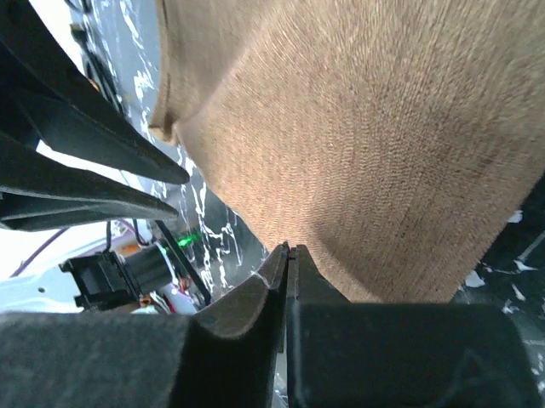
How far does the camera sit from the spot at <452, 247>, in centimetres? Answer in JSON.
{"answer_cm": 11.0}

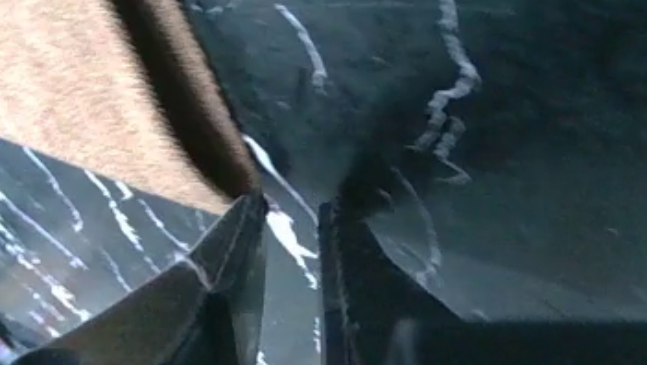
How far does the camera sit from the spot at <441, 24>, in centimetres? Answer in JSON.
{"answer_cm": 9.8}

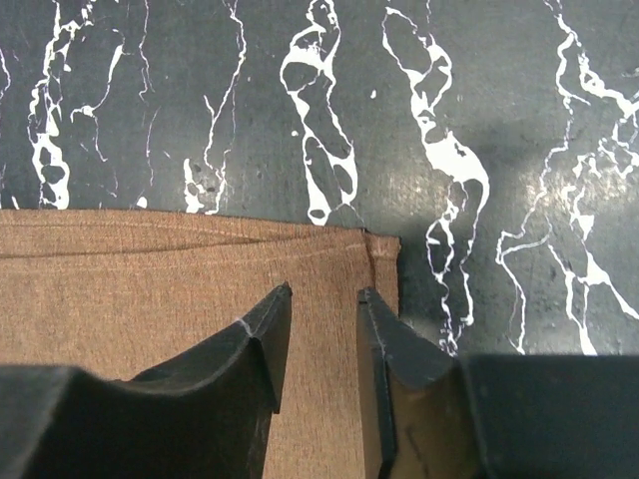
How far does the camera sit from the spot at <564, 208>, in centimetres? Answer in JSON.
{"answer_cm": 16.2}

